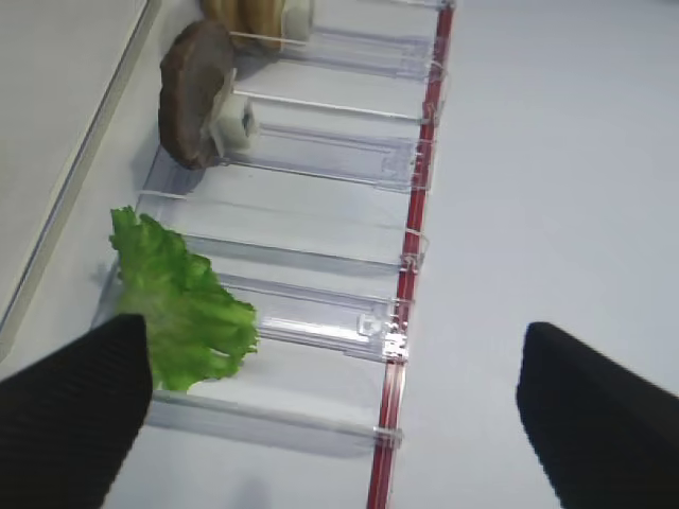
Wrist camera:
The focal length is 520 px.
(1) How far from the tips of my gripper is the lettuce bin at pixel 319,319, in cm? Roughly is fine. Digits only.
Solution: 20
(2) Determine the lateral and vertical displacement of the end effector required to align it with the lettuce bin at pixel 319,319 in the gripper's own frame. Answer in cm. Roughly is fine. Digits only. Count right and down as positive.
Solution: [-1, 10]
